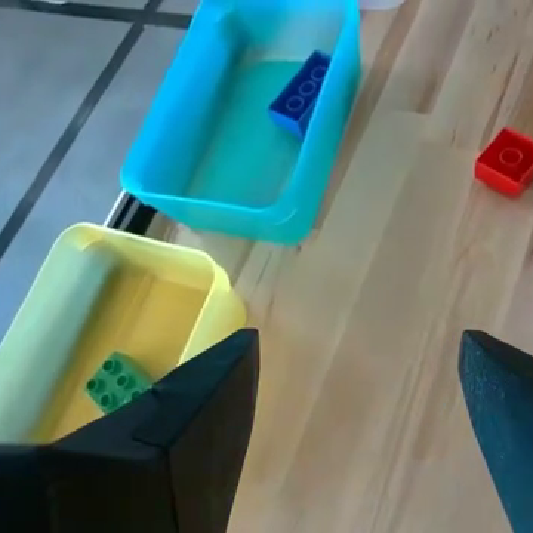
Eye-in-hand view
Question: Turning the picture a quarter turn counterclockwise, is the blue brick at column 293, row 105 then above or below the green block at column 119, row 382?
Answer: above

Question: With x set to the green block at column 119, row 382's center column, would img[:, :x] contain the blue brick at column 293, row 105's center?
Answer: no

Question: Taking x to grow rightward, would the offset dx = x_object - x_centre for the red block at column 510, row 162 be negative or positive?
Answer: positive

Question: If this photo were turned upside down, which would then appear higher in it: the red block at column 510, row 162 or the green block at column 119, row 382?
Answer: the green block

